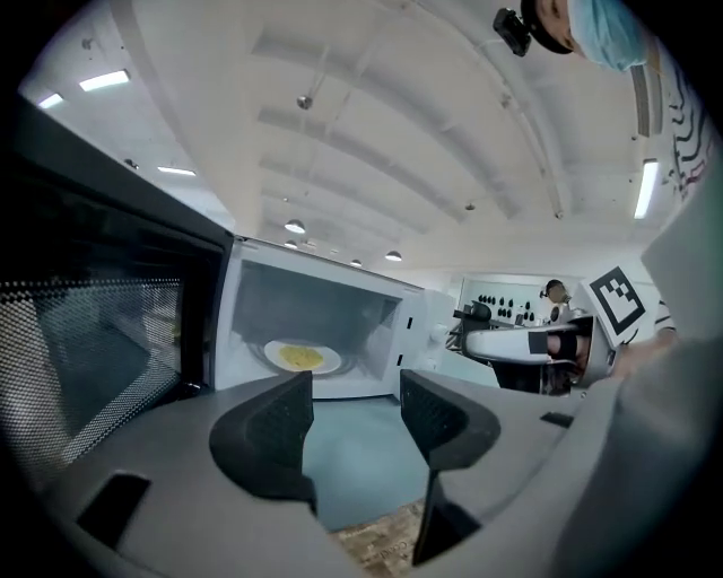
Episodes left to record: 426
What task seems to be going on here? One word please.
Microwaving
Is the plate at pixel (329,361) set back farther from the camera than the spot at (318,320)? Answer yes or no.
no
How much more distant from the viewpoint is the spot at (443,146) than the spot at (485,358) in cm?
211.5
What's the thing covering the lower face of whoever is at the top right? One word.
Mask
Tell me how far into the scene the spot at (232,288) sits, measured from the camera. Give it in cm.
20.2
Measure the straight-line distance from the plate at pixel (329,361) to the spot at (368,379). Give it in cm.
9.0
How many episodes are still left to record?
There are 426 episodes left to record.
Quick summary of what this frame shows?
A wide-angle view past two dark gripper jaws toward an open white microwave with a plate of yellow food inside, with a masked person at the upper right.
